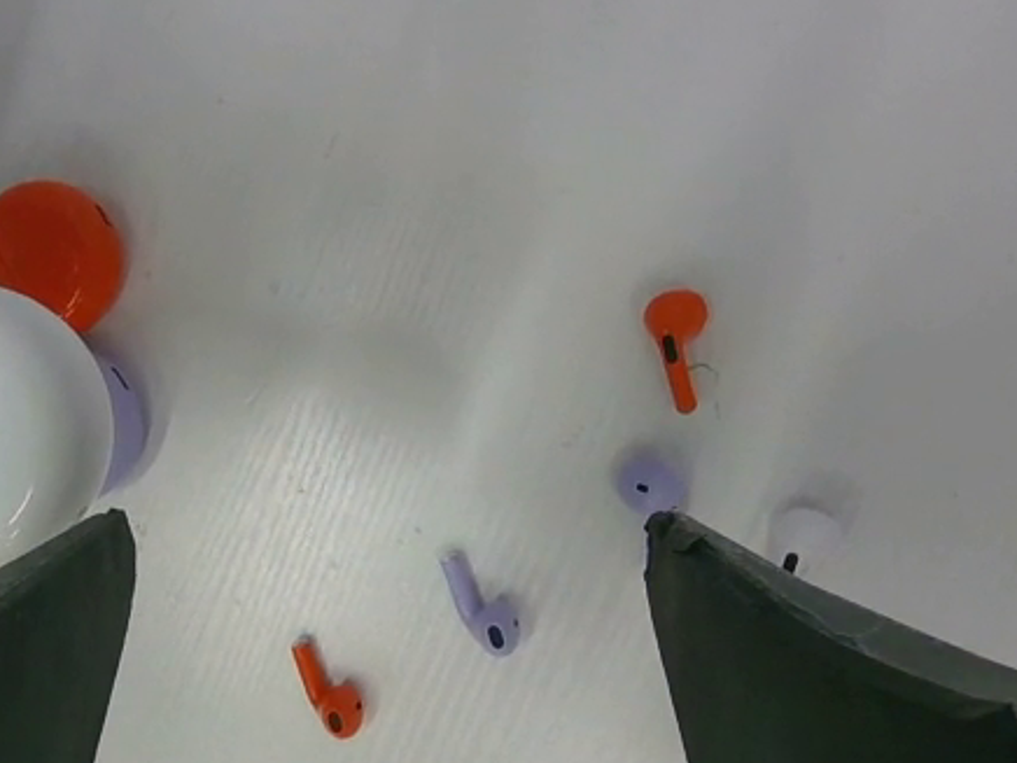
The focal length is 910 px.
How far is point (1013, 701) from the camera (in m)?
0.074
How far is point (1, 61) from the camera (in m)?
0.291
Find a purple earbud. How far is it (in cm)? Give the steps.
Position in the image: (488, 621)
Edge pixels: (441, 568), (517, 644)
Span in the image = sqrt((517 - 441)^2 + (644 - 568)^2) = 107 px
Physical span ≈ 3.1 cm
Distance = focal length * physical span / span in the image = 910 * 3.1 / 107 = 26.4 cm
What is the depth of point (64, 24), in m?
0.285
